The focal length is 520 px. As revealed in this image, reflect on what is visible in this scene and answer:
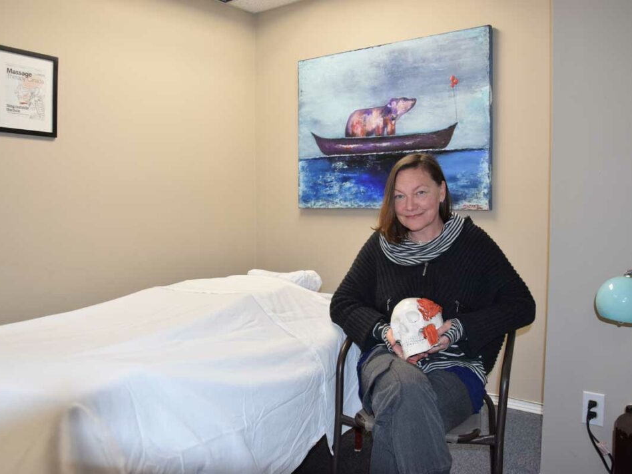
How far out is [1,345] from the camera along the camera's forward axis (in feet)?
5.25

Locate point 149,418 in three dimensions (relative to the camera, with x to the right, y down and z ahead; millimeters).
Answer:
(-442, 481, 1358)

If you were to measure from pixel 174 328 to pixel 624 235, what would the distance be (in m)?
1.61

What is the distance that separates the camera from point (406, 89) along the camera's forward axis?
297cm

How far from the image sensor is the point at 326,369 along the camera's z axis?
1.90 m

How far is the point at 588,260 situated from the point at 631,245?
0.14m

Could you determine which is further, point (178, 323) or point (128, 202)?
point (128, 202)

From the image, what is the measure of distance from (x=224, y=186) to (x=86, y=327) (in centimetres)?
174

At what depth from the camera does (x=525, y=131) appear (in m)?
2.69

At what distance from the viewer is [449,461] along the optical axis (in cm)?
147

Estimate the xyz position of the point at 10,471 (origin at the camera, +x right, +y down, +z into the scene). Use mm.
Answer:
(-675, 519, 1126)

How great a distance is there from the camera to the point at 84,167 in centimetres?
261

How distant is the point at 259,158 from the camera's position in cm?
366

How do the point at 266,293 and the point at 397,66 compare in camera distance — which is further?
the point at 397,66

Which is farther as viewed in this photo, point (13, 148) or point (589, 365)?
point (13, 148)

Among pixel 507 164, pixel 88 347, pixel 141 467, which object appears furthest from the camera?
pixel 507 164

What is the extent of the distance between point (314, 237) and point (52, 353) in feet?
6.82

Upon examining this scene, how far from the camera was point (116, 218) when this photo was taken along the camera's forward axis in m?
2.78

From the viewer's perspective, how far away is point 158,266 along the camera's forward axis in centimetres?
303

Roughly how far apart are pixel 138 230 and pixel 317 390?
1.58 m

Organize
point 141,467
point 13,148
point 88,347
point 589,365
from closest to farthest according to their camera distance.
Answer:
point 141,467 → point 88,347 → point 589,365 → point 13,148

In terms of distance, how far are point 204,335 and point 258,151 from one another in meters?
2.06

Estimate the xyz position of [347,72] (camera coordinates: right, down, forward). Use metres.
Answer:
(0.19, -1.01, 3.19)
